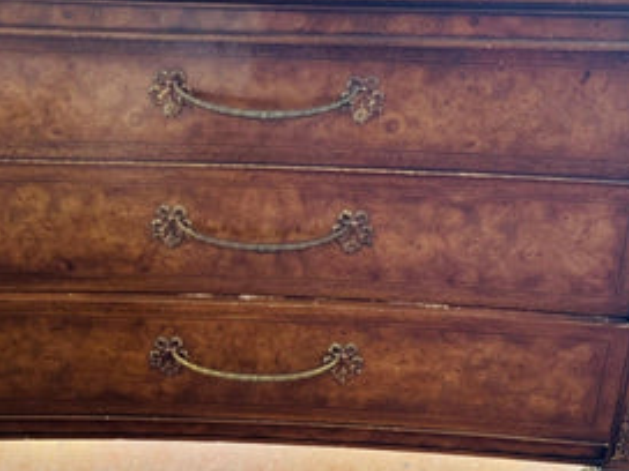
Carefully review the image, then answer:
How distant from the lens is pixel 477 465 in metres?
1.51

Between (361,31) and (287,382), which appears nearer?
(361,31)

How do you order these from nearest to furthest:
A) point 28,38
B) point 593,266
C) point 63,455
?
point 28,38 < point 593,266 < point 63,455

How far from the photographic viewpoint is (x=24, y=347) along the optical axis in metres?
1.03

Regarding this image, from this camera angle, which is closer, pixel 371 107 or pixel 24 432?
pixel 371 107

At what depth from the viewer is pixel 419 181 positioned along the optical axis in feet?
3.15

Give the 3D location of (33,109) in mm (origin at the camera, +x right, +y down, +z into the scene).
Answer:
(-305, -137, 891)

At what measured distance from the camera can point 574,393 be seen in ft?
3.61

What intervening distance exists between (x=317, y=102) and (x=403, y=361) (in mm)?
351

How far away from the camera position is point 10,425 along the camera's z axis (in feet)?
3.51

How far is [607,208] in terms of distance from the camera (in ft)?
3.24

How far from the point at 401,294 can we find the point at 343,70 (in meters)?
0.28

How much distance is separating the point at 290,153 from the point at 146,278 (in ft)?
0.75

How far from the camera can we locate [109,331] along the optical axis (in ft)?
3.37

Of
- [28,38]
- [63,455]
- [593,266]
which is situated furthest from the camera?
[63,455]

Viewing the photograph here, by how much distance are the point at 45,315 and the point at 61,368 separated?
8 cm

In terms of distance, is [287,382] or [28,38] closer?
[28,38]

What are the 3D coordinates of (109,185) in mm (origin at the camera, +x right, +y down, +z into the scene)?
(-231, -56, 941)

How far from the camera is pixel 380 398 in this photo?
110 cm

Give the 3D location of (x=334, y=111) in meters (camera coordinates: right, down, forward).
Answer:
(0.02, -0.13, 0.92)

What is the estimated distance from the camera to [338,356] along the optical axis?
106 cm

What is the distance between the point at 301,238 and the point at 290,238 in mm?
13

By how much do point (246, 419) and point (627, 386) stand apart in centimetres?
47
